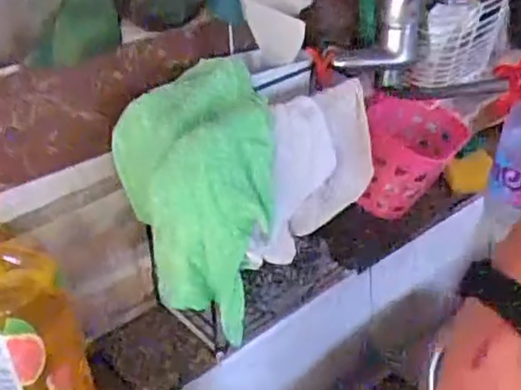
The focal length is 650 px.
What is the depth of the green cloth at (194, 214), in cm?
58.2
